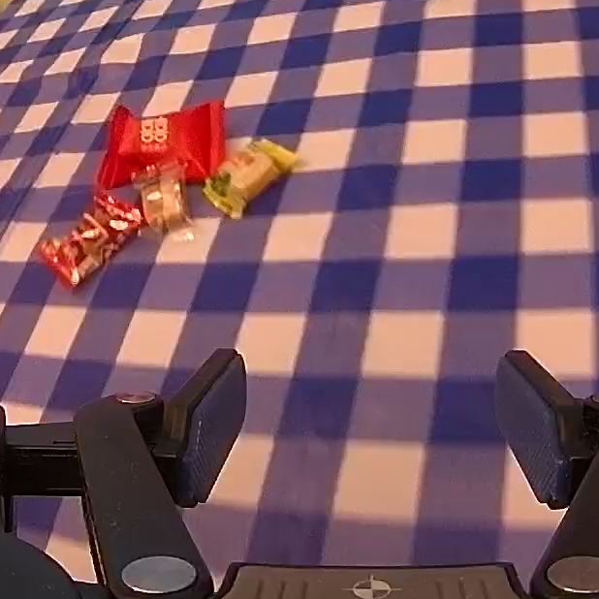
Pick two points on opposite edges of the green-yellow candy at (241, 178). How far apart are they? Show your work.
Physical size ≈ 4.4 cm
Edges: (214, 206), (277, 142)
Apparent size = √((277 − 214)² + (206 − 142)²) = 90 px
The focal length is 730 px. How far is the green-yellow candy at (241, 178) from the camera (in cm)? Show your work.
Distance = focal length × physical size ÷ apparent size = 730 × 4.4 ÷ 90 = 35.7 cm
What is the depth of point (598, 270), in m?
0.262
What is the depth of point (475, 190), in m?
0.305
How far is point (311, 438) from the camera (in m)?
0.245
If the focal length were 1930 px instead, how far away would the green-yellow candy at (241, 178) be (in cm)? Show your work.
Distance = focal length × physical size ÷ apparent size = 1930 × 4.4 ÷ 90 = 94.4 cm
